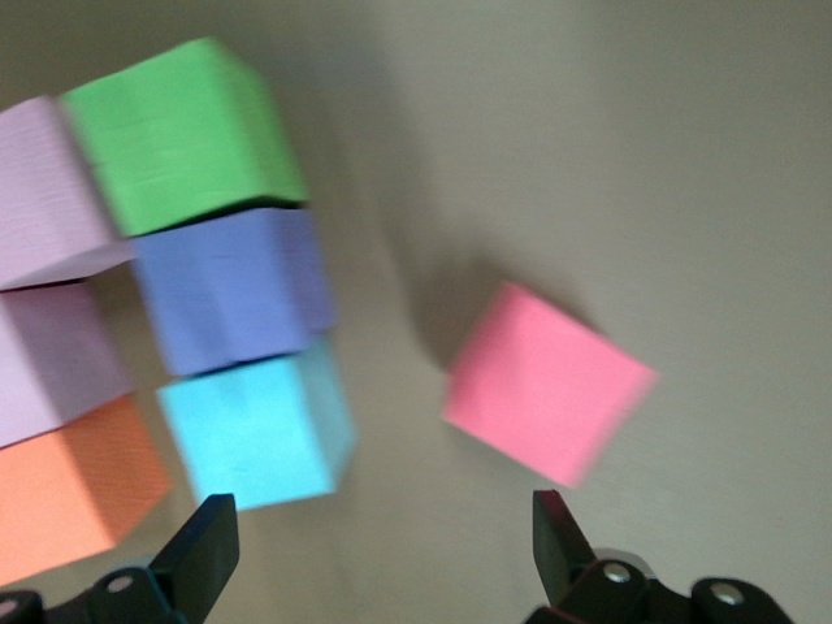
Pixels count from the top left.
For the pink block @ 544,390 to end up at the purple block @ 235,289, does it shift right or left?
Answer:
Left.
quick one: does the pink block @ 544,390 move right or left to get to the light blue block @ 264,432?
Answer:
Left.
In the wrist camera image, which vertical direction is the light blue block @ 264,432 from the purple block @ 235,289? Reply with down or up.
Answer:
Down.
Which vertical image direction should the gripper follow to line up with the pink block @ 544,390?
Answer:
Up.
Moving forward 0.02 m, would the gripper's fingertips go farther than the pink block @ 544,390? Write 1 for yes and 0 for no.
Answer:
0
